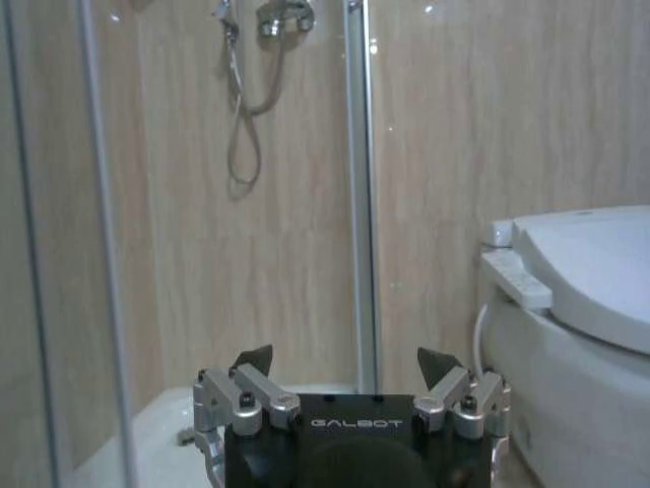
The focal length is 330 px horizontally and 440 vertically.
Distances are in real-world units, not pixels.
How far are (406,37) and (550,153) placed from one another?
1.993ft

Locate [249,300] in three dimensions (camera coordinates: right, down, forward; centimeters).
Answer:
(-31.7, 15.7, 127.9)

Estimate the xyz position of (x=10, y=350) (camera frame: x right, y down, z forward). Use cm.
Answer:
(-71.6, 17.4, 73.2)

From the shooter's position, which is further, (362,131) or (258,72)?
(258,72)

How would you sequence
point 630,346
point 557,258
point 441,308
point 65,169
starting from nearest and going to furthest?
1. point 630,346
2. point 557,258
3. point 65,169
4. point 441,308

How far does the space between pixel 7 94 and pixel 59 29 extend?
601 mm

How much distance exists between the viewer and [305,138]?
1.24 metres

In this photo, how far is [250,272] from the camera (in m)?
1.27

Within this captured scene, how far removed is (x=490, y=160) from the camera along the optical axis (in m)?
1.20

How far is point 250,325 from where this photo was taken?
4.212ft

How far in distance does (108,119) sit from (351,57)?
83.8 cm

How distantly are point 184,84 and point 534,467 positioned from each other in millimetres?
1524

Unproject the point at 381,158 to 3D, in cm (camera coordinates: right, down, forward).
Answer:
(17.8, -23.5, 117.8)

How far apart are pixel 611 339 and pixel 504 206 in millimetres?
629

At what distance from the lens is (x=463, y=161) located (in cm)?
120.9

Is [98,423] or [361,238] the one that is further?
[98,423]

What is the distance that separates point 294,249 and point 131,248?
57.7 cm

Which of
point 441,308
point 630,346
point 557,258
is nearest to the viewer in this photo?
point 630,346

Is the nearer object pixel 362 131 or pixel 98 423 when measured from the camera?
pixel 362 131

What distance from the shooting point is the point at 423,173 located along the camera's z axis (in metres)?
1.22

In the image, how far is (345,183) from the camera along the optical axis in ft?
3.96

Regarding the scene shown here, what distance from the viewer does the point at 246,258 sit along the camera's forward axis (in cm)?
127.2

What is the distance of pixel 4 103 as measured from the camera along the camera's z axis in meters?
0.49
